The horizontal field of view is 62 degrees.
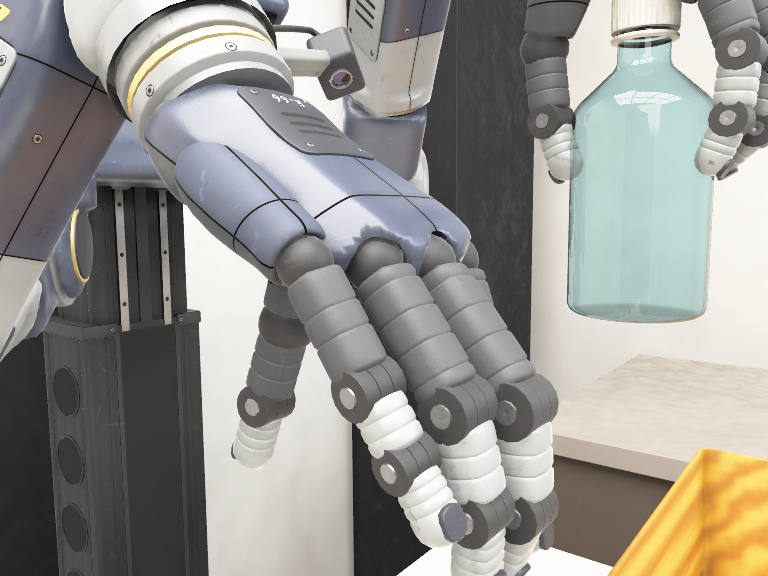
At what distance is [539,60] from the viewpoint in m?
0.296

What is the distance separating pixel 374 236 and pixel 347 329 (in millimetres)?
28

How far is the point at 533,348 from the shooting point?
85.60 inches

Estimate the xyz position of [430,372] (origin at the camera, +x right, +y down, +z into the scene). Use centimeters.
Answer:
(1.2, 2.1, 16.0)

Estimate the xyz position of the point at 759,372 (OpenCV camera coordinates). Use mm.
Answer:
(945, 213, 1599)

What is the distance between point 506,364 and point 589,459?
1.048 m

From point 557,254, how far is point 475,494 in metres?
2.017

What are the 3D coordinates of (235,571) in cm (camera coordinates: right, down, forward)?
(-33.9, 64.7, 145.0)

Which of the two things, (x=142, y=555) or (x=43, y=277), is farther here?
(x=142, y=555)

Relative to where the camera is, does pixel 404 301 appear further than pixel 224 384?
No

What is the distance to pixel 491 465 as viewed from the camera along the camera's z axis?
0.524 ft

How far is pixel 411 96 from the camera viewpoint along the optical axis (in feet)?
1.567

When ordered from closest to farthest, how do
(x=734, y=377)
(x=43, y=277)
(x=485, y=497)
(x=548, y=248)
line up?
(x=485, y=497) → (x=43, y=277) → (x=734, y=377) → (x=548, y=248)

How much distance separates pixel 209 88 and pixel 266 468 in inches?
55.50

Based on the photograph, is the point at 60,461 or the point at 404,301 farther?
the point at 60,461

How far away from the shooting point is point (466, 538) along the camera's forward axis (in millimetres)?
160

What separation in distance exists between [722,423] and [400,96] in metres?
1.048

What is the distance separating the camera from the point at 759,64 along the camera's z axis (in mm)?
243

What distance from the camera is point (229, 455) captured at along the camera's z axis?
55.75 inches

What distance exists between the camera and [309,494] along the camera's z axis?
1634 mm

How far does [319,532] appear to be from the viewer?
1.674 meters

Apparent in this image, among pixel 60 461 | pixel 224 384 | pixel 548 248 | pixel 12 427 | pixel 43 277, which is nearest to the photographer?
pixel 43 277

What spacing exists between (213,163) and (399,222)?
2.25 inches
